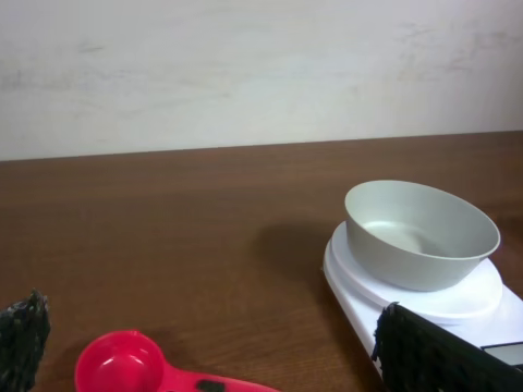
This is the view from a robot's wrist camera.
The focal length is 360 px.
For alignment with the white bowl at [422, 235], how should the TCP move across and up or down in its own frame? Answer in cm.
You'd move 20.0 cm to the right and 11.4 cm down.
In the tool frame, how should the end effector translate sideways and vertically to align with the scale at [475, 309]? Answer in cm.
The in-plane displacement from the gripper axis to the scale at [475, 309] amounts to 20.5 cm to the right and 13.1 cm down.
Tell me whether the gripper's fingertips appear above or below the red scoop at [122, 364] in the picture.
In the picture, the gripper's fingertips are above the red scoop at [122, 364].
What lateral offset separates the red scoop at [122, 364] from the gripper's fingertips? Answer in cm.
Around 6.9 cm to the left.
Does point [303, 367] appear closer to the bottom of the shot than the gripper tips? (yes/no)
Yes.
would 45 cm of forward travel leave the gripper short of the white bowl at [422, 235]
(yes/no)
No
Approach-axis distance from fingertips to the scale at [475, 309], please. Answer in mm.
The scale at [475, 309] is 140 mm ahead.
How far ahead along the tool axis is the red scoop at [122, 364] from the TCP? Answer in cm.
10.5 cm or so.
